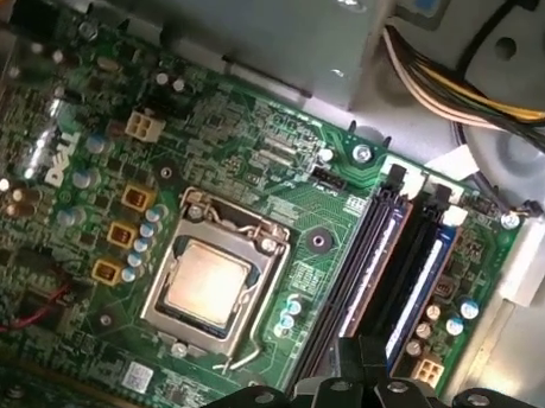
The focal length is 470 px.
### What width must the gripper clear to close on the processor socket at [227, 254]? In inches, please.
2.0 inches

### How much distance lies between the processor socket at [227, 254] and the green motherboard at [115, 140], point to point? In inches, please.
2.8 inches

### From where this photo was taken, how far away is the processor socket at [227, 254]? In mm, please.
210 millimetres

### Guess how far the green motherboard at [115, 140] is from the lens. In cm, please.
21.0 centimetres

